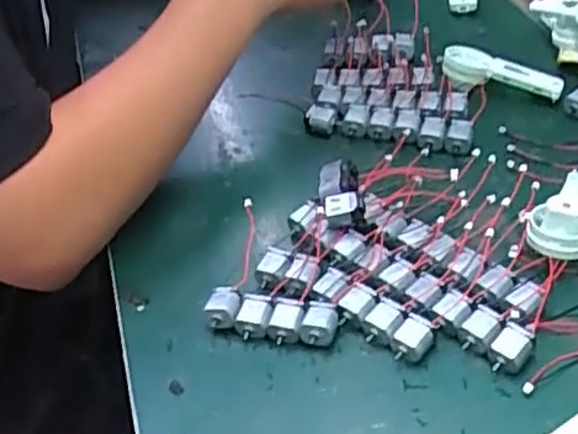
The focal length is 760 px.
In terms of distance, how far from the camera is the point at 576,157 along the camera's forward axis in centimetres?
53.3

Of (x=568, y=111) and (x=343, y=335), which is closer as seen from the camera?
(x=343, y=335)

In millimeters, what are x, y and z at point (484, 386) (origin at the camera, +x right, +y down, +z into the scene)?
(103, 89, 396)

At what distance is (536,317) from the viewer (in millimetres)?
410

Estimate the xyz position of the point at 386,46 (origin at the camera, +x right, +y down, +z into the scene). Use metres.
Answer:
(0.082, -0.143, 0.637)

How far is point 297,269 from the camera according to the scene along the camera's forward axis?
45.4 centimetres

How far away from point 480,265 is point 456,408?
88 mm

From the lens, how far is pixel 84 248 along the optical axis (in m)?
0.481

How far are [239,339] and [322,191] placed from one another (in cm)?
11.1

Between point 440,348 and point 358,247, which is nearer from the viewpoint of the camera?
point 440,348

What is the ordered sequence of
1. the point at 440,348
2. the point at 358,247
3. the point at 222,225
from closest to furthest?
the point at 440,348
the point at 358,247
the point at 222,225

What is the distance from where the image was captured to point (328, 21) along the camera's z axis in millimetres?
686

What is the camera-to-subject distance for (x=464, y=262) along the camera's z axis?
1.445 ft

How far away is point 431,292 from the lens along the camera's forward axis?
431 mm

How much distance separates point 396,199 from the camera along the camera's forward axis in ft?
1.581

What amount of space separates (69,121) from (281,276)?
6.23 inches

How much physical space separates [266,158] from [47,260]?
18.7 centimetres

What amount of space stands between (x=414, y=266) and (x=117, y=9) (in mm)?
441

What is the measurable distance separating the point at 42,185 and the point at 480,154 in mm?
274

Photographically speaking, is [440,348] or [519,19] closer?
[440,348]

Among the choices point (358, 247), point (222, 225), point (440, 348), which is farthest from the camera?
point (222, 225)

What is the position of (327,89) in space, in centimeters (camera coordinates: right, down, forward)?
(3.0, -9.8, 58.6)

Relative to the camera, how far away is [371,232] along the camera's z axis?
0.472 m
